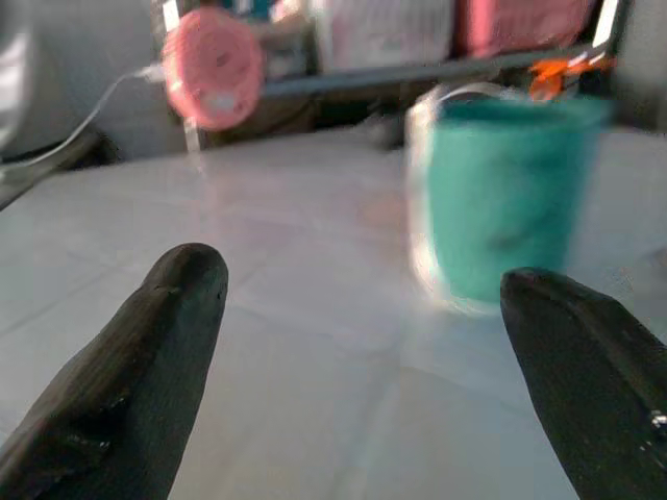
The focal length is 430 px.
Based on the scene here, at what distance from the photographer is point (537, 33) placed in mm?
716

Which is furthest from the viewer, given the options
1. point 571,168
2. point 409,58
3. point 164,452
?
point 409,58

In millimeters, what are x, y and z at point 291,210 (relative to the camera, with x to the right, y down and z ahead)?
(-41, -33, 367)

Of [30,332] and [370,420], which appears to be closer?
[370,420]

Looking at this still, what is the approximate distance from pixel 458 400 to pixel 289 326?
9.3 cm

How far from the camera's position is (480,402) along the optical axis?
0.541ft

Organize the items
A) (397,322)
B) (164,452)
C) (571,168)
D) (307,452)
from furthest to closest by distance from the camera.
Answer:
(397,322) > (571,168) > (307,452) > (164,452)

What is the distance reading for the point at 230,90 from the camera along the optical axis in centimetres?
57.7

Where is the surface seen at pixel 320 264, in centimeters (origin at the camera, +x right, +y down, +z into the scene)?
(-1.1, 0.9, 27.6)

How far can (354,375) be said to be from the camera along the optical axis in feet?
0.606

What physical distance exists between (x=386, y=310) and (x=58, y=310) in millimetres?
202

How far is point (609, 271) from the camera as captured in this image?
24.3 centimetres

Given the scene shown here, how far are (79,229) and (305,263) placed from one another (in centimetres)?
24.7

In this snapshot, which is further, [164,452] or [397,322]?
[397,322]

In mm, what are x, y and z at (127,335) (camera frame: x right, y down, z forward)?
(-33, 13, 66)

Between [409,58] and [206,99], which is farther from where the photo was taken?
[409,58]

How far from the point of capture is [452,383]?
17.5cm

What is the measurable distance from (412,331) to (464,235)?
0.055m

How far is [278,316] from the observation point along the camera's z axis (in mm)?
229

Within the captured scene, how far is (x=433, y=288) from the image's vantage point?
0.779 feet

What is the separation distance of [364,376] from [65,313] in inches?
7.66

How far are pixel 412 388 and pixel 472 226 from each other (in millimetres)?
72

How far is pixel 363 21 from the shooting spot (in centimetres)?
62.5
